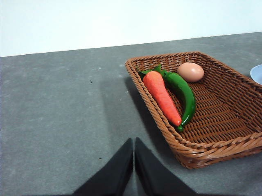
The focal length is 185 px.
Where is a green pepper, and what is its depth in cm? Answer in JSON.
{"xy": [184, 96], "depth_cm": 33.5}
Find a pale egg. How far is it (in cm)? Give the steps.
Pixel: (190, 72)
Edges: (182, 63), (200, 79)
Size in the image = √((200 − 182)² + (79 − 63)²) = 24 px
Physical size ≈ 5.4 cm
Depth = focal length × physical size / size in the image = 185 × 5.4 / 24 = 41.6 cm
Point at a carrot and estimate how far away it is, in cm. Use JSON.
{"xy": [162, 96], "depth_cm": 32.1}
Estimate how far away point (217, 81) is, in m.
0.383
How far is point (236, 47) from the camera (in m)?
0.686
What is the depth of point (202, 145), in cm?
19.5
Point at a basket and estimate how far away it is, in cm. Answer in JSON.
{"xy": [163, 131], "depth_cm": 22.0}
